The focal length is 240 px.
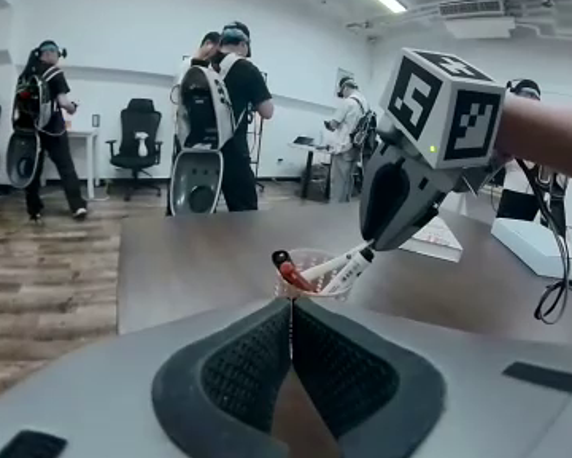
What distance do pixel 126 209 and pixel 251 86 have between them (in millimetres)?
1889

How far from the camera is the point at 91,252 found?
1488mm

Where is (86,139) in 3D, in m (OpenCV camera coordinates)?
(-2.430, -0.973, 2.268)

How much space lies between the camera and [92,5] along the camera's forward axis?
154.5 centimetres

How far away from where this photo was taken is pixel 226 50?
1.17 m

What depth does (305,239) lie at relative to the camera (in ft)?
1.82

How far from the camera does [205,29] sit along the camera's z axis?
7.779ft

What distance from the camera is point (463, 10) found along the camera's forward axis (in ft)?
6.00

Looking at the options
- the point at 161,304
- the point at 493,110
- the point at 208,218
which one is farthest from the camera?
the point at 208,218

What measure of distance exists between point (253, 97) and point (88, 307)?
1481 mm

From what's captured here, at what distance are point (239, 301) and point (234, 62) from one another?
4.204 ft

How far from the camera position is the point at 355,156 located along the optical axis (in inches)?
100.88

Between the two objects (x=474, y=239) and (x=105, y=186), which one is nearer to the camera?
(x=474, y=239)

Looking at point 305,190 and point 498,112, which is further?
point 305,190

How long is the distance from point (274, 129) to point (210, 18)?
6.198 feet

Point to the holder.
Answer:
[320,275]

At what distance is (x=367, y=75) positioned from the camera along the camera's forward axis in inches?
160.14

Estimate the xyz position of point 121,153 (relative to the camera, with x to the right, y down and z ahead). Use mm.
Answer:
(-2027, -848, 2499)
